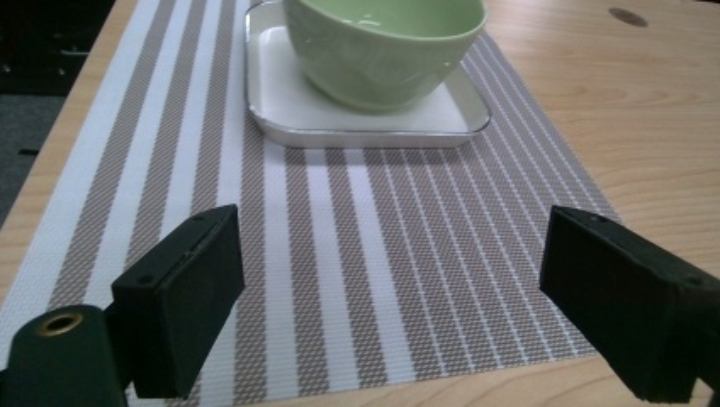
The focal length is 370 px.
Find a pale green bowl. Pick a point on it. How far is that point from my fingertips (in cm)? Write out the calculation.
Where the fingertips would meet: at (391, 228), depth ≈ 11.4 cm
Pale green bowl: at (381, 48), depth ≈ 17.6 cm
Ahead = object depth - fingertip depth = 17.6 - 11.4 = 6.2 cm
Right of the fingertips ≈ 0.0 cm
Down from the fingertips ≈ -8.2 cm
Total distance = sqrt(ahead^2 + right^2 + down^2) = sqrt(6.2^2 + 0.0^2 + (-8.2)^2) = 10.3 cm
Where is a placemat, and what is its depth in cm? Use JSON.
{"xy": [393, 234], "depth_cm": 18.4}
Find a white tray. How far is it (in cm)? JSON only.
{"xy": [303, 116], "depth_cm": 22.7}
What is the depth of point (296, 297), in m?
0.155
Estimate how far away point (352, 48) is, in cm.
17.9
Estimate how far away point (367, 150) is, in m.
0.219
